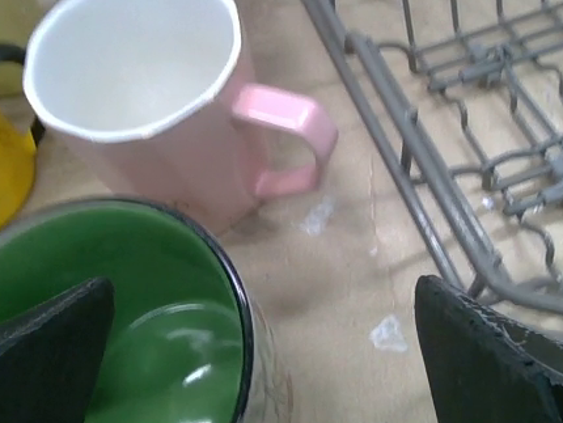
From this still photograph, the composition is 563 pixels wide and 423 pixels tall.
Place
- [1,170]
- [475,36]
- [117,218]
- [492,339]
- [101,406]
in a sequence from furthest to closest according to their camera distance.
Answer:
[475,36] → [1,170] → [101,406] → [117,218] → [492,339]

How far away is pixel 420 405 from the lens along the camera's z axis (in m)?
0.222

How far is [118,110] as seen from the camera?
24.2cm

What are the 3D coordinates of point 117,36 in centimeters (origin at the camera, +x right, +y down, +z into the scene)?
(-7.1, -7.6, 21.9)

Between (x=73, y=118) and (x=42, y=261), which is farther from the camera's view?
(x=73, y=118)

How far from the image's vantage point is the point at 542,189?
254 mm

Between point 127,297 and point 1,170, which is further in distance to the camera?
point 1,170

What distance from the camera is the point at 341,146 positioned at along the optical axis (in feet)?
0.939

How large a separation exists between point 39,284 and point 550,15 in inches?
12.40

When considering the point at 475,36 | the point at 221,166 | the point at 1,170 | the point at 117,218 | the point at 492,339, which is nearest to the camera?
the point at 492,339

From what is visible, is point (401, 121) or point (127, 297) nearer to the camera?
point (401, 121)

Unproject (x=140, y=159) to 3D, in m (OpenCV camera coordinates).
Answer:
(-0.049, -0.018, 0.179)

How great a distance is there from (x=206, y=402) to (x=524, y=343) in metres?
0.169

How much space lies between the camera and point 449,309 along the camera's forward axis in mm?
118

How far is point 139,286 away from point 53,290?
37mm

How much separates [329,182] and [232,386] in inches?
4.57

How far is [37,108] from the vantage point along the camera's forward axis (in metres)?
0.177

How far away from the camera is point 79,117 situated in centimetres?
21.2

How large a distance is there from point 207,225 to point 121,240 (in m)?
0.073

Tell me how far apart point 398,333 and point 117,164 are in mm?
145

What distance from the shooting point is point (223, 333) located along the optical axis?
23.7 centimetres

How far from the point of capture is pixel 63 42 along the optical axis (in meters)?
0.203

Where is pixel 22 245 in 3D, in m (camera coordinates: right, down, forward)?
(-0.083, 0.011, 0.163)
